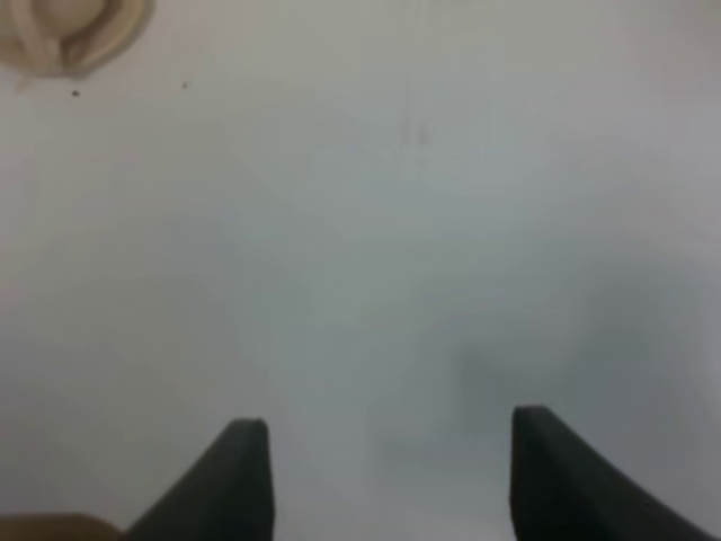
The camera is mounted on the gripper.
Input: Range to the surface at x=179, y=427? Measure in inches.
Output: Looking through the camera, the surface at x=179, y=427 is about 13.9 in away.
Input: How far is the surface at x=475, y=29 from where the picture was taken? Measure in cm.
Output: The depth of the surface at x=475, y=29 is 43.3 cm.
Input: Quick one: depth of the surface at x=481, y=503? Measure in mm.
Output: Relative to the camera, the surface at x=481, y=503 sits at a depth of 335 mm.
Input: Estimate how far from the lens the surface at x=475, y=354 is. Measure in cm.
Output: The z-distance from the camera to the surface at x=475, y=354 is 35.8 cm.
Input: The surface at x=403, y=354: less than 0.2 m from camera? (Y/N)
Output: N.
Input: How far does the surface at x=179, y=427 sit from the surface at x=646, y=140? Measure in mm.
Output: The distance from the surface at x=646, y=140 to the surface at x=179, y=427 is 303 mm.
